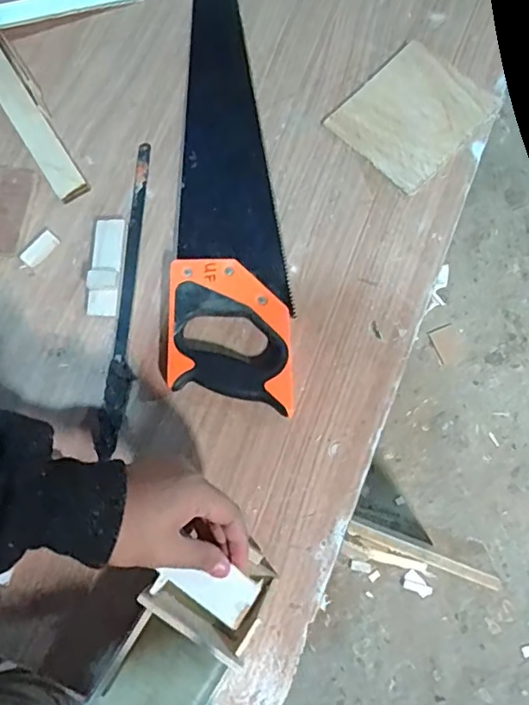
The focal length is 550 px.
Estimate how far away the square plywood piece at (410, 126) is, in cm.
56.4
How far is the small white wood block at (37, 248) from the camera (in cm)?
54.2
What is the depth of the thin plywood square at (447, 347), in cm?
128.4
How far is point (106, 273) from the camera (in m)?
0.523
